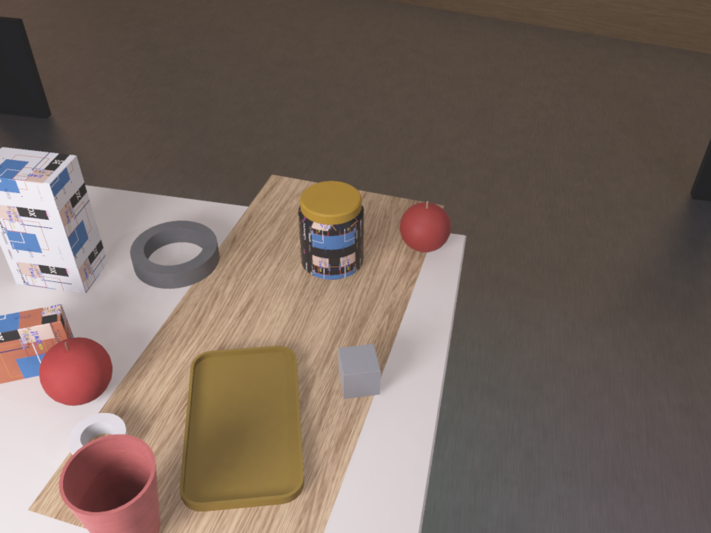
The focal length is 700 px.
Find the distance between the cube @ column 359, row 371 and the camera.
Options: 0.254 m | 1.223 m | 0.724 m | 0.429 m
0.724 m

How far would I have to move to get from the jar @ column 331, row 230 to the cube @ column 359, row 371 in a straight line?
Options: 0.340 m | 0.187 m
0.187 m

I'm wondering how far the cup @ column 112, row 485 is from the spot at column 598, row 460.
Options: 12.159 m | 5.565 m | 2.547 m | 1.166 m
1.166 m

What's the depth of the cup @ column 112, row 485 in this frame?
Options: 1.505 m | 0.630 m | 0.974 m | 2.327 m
0.630 m

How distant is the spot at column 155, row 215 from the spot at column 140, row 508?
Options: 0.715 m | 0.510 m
0.510 m

